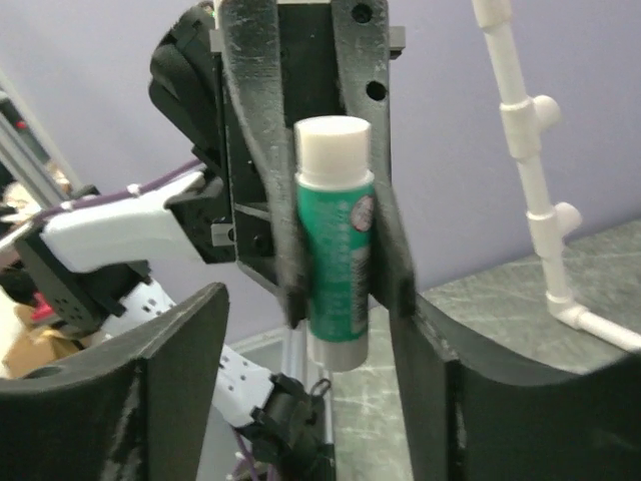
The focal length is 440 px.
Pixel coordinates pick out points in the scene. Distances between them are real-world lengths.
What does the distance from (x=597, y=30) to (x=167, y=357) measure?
0.721m

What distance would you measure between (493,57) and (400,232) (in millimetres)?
413

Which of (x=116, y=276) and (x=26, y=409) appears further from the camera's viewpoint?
(x=116, y=276)

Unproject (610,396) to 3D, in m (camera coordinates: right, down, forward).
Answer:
(0.027, 0.015, 0.040)

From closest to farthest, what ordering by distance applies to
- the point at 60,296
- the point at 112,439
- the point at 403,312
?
the point at 112,439
the point at 403,312
the point at 60,296

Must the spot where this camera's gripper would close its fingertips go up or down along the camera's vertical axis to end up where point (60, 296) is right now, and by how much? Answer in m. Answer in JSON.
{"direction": "down", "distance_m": 0.037}

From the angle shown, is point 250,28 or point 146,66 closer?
point 250,28

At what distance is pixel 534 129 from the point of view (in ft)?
1.546

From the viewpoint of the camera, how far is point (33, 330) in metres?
2.815

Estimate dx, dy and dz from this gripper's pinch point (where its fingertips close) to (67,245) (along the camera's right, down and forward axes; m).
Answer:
(-0.228, -0.014, 0.250)

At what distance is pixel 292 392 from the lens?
0.529 m

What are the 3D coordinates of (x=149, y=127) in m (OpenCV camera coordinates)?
(-0.272, -0.180, 0.693)

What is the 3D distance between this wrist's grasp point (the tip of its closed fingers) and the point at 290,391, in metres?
0.414

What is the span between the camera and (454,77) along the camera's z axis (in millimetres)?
618

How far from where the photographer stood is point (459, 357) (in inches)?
3.16

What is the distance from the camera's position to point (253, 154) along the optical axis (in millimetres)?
138

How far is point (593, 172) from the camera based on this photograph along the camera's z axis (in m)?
0.696

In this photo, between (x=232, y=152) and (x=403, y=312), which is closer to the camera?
(x=403, y=312)

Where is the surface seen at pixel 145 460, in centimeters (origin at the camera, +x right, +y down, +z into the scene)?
(-3.4, 4.3, 8.6)

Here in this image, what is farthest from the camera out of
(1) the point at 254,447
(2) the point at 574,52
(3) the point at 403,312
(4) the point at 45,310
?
(4) the point at 45,310

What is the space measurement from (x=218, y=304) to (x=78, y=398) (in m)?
0.080

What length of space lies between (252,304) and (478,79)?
54.9 cm

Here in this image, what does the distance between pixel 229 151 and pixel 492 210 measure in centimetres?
64.3

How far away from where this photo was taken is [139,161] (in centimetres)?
72.0

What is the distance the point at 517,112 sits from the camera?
462 millimetres

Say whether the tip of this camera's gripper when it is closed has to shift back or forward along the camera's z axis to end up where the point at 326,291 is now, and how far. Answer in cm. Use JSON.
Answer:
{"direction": "back", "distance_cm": 4.0}

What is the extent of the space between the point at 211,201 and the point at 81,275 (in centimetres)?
22.4
